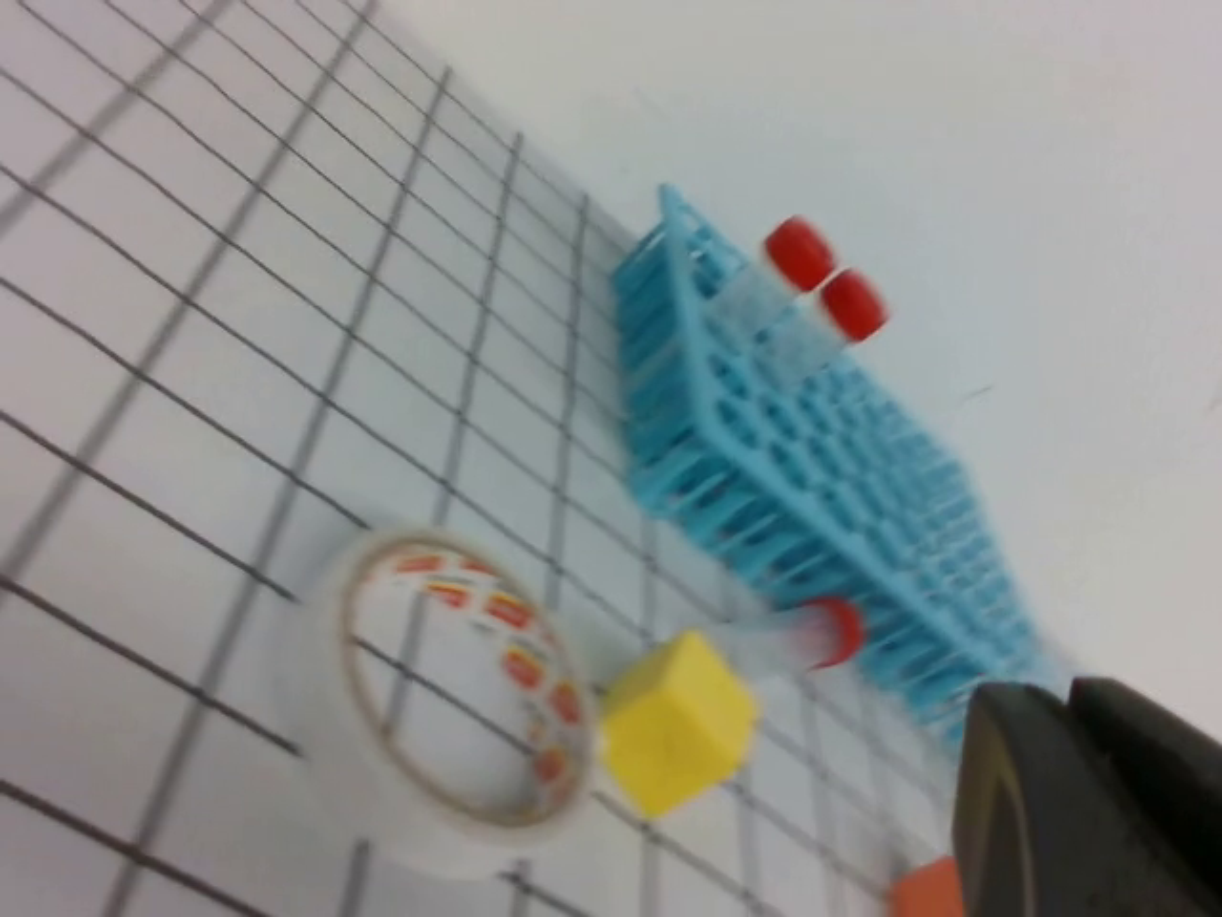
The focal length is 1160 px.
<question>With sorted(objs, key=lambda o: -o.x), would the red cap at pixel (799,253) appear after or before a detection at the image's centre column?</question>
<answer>before</answer>
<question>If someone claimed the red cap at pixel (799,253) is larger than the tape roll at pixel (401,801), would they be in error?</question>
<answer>yes</answer>
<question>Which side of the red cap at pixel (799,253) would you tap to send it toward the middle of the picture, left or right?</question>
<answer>right</answer>
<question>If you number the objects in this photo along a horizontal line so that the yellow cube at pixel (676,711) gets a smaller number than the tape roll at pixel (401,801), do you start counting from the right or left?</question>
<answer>right</answer>
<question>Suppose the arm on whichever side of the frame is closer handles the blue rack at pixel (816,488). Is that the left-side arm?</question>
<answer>no</answer>
